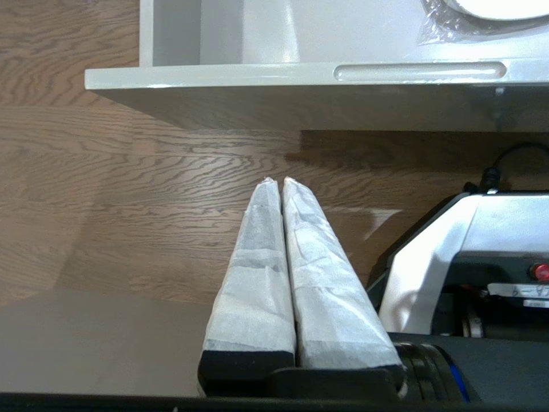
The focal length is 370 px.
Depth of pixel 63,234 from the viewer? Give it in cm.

101.8

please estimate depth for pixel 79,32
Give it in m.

0.973

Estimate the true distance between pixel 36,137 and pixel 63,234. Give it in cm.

29.1

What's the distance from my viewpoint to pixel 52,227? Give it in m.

1.022

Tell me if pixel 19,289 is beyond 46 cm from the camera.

Yes

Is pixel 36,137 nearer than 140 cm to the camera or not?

Yes

